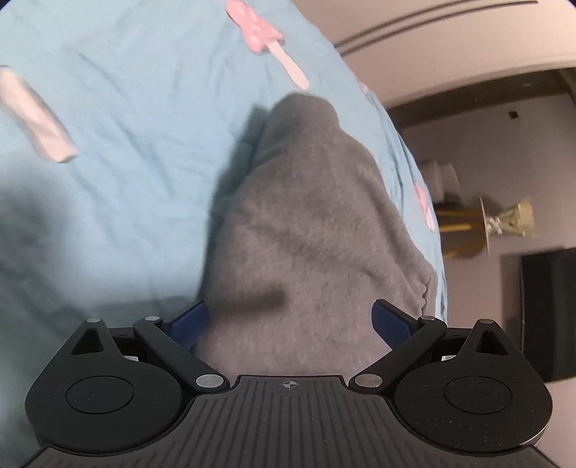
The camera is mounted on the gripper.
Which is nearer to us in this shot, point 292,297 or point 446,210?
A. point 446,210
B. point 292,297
B.

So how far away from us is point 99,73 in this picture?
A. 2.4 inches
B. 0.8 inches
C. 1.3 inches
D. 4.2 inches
D.

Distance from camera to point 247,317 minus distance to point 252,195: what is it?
-0.9 inches

